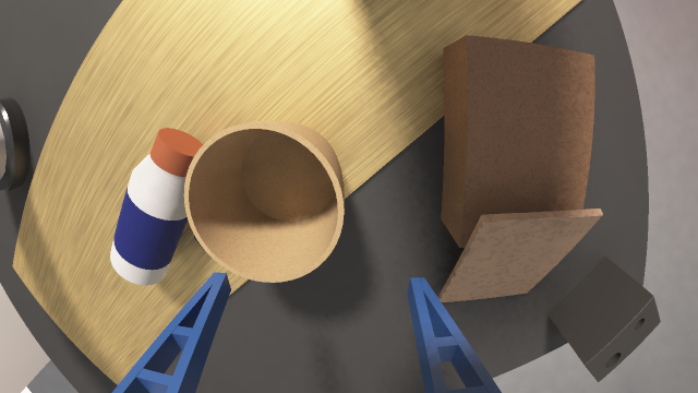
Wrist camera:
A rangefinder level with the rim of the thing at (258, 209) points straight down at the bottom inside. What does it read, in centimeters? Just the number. 5
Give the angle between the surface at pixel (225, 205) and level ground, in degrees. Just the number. 85
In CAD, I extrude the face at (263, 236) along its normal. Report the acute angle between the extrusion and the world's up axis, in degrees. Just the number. 85
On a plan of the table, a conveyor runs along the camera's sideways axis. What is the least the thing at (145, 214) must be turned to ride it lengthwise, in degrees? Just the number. 56
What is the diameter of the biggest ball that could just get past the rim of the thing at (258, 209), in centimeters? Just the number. 6
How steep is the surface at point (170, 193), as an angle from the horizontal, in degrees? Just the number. 45
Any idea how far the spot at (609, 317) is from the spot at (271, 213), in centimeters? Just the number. 24
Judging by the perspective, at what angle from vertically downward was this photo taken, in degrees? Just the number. 17
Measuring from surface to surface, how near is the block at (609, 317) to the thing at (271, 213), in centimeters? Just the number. 19
